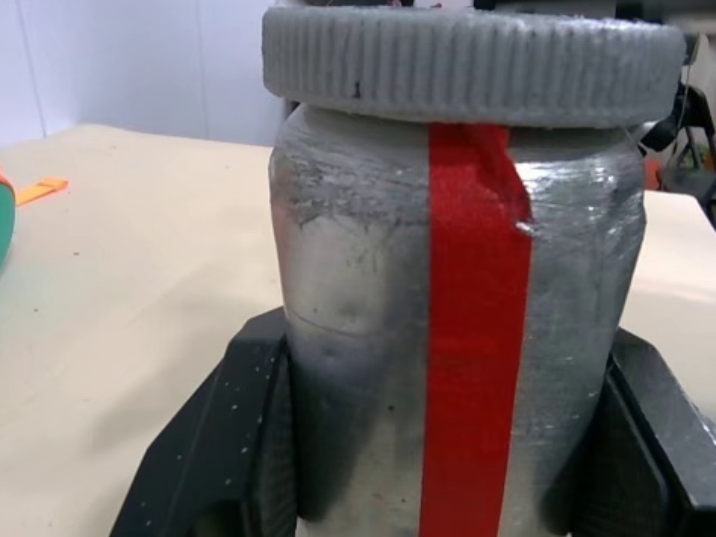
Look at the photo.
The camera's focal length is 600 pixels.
Taking depth into account, the lid at (470, 64) and pixel (624, 155) are two centimetres apart.
Taking depth into account, pixel (642, 427) and pixel (68, 428) are twenty-eight centimetres apart.
Taking depth into account, pixel (292, 15) and pixel (179, 418) are five centimetres apart.
Taking depth into account, pixel (286, 395) and pixel (403, 392) are two centimetres apart.
The depth at the lid at (470, 64) is six centimetres.
Seen from the camera, pixel (292, 15) lies at a depth of six centimetres.
The range from the camera to pixel (68, 428) is twenty-eight centimetres.
Pixel (286, 395) sits eight centimetres from the camera.
